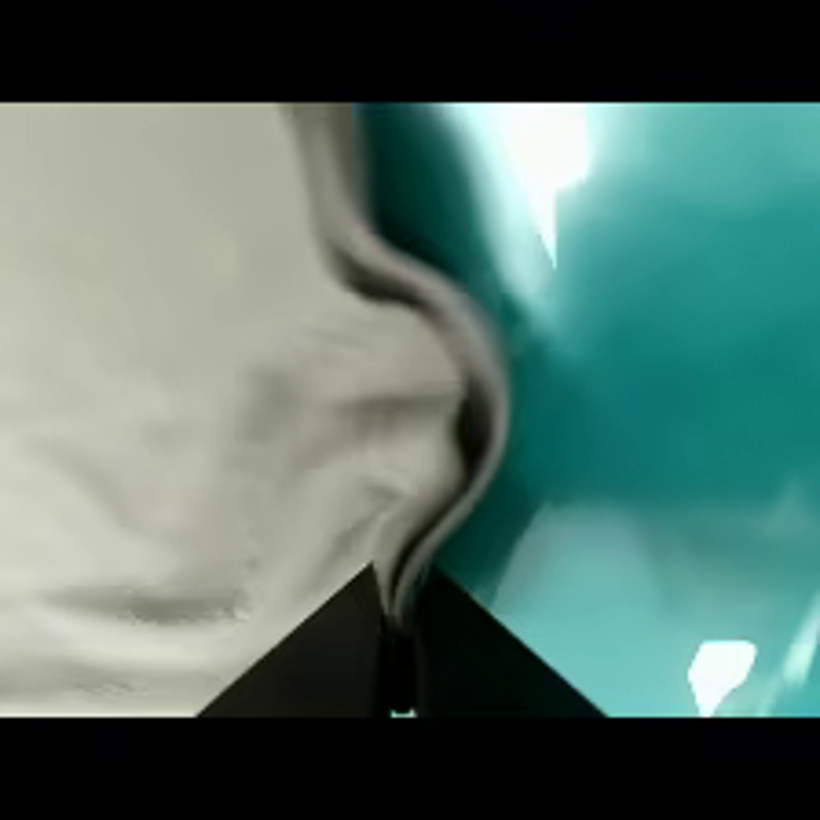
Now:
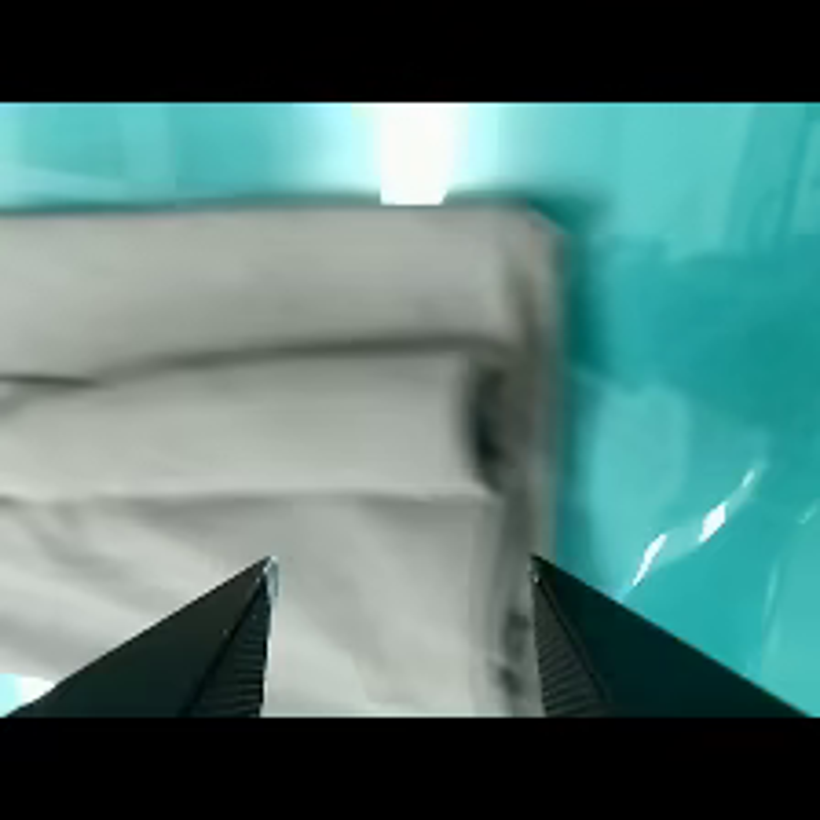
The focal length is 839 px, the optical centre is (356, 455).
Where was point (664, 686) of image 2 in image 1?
on the gripper
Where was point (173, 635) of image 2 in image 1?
on the gripper
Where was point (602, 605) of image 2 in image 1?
on the gripper
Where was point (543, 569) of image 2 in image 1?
on the gripper
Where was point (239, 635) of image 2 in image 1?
on the gripper
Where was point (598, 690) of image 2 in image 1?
on the gripper
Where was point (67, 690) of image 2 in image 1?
on the gripper
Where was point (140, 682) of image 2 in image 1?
on the gripper
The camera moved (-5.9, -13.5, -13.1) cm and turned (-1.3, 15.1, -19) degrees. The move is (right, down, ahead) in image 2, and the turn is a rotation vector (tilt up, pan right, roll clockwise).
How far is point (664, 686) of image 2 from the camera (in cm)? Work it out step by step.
In image 1: it moves with the camera, so can't triangulate
Estimated depth ≈ 10.9 cm
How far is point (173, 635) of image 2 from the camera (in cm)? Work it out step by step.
In image 1: it moves with the camera, so can't triangulate
Estimated depth ≈ 12.9 cm
